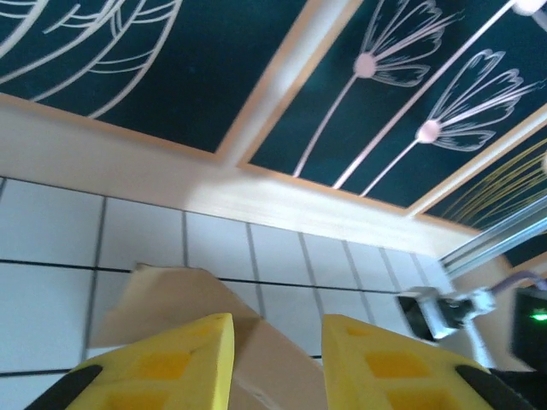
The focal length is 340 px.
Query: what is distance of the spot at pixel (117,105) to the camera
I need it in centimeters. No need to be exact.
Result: roughly 32 cm
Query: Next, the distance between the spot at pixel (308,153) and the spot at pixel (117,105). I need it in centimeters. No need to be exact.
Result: roughly 22 cm
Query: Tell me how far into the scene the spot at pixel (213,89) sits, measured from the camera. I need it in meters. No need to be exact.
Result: roughly 0.33 m
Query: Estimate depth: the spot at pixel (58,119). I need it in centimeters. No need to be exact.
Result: roughly 32 cm
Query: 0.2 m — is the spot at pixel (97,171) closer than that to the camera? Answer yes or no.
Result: no
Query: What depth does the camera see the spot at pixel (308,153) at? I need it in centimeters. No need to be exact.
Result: roughly 42 cm
